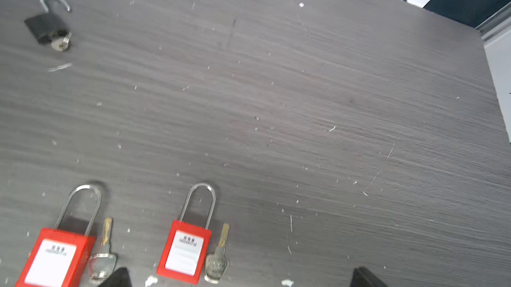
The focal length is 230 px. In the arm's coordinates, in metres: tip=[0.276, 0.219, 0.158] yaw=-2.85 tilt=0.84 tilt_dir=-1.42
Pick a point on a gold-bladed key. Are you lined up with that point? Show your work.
Gold-bladed key: pixel (218, 262)
Spot straight below the gripper: (217, 256)
Offset right in the picture ≈ 0.000 m
Offset up in the picture ≈ -0.005 m
Picture right, in the arm's axes = (cos(yaw), sin(yaw)) = (cos(-2.85), sin(-2.85)) = (-0.958, -0.287)
Picture up, in the arm's axes = (-sin(yaw), cos(yaw)) = (0.287, -0.958)
Move = offset right × picture right + offset up × picture up = 0.000 × (-0.958, -0.287) + (-0.005) × (0.287, -0.958) = (-0.001, 0.005) m
Target = tip + move = (0.276, 0.219) + (-0.001, 0.005) = (0.275, 0.224) m
Length of the move = √((-0.001)² + 0.005²) = 0.005 m
Lined up (within 0.02 m)? 0.005 < 0.02, so yes
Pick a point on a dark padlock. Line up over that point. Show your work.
Dark padlock: pixel (51, 31)
Spot straight below the gripper: (217, 256)
Offset right in the picture ≈ -0.200 m
Offset up in the picture ≈ 0.225 m
Picture right, in the arm's axes = (cos(yaw), sin(yaw)) = (cos(-2.85), sin(-2.85)) = (-0.958, -0.287)
Picture up, in the arm's axes = (-sin(yaw), cos(yaw)) = (0.287, -0.958)
Move = offset right × picture right + offset up × picture up = -0.200 × (-0.958, -0.287) + 0.225 × (0.287, -0.958) = (0.256, -0.158) m
Target = tip + move = (0.276, 0.219) + (0.256, -0.158) = (0.532, 0.061) m
Length of the move = √(0.256² + (-0.158)²) = 0.301 m
Lined up before the move (within 0.02 m)? 0.301 ≥ 0.02, so no
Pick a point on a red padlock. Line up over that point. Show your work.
Red padlock: pixel (55, 265)
Spot straight below the gripper: (217, 256)
Offset right in the picture ≈ -0.135 m
Offset up in the picture ≈ -0.003 m
Picture right, in the arm's axes = (cos(yaw), sin(yaw)) = (cos(-2.85), sin(-2.85)) = (-0.958, -0.287)
Picture up, in the arm's axes = (-sin(yaw), cos(yaw)) = (0.287, -0.958)
Move = offset right × picture right + offset up × picture up = -0.135 × (-0.958, -0.287) + (-0.003) × (0.287, -0.958) = (0.128, 0.042) m
Target = tip + move = (0.276, 0.219) + (0.128, 0.042) = (0.404, 0.261) m
Length of the move = √(0.128² + 0.042²) = 0.135 m
Lined up before the move (within 0.02 m)? 0.135 ≥ 0.02, so no
